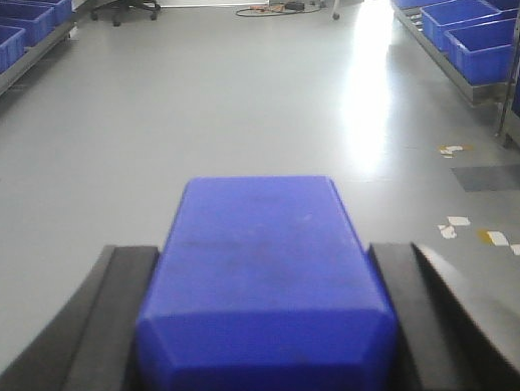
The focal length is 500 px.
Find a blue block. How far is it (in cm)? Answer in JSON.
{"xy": [267, 302], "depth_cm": 8.1}
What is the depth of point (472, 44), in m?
2.423
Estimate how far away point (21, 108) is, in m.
2.739
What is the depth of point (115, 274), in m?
0.096
